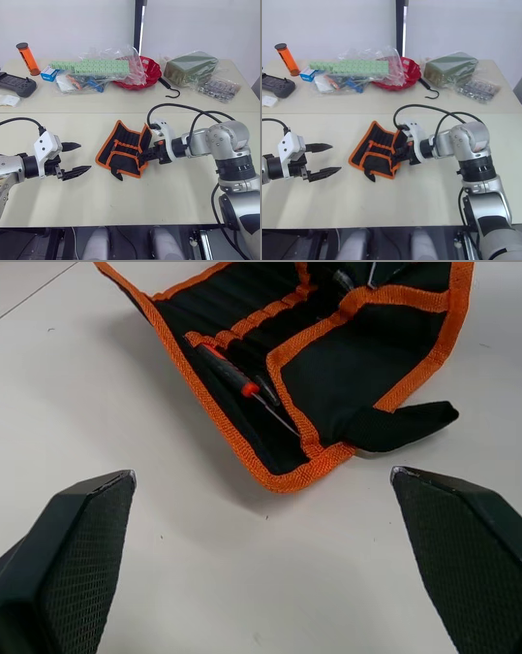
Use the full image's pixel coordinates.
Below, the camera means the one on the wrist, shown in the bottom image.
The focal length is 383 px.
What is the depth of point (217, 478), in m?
0.186
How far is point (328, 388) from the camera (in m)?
0.199
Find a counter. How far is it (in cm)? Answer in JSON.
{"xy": [212, 599], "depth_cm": 14.8}
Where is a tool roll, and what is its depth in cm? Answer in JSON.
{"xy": [328, 377], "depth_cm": 20.3}
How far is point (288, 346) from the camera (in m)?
0.219
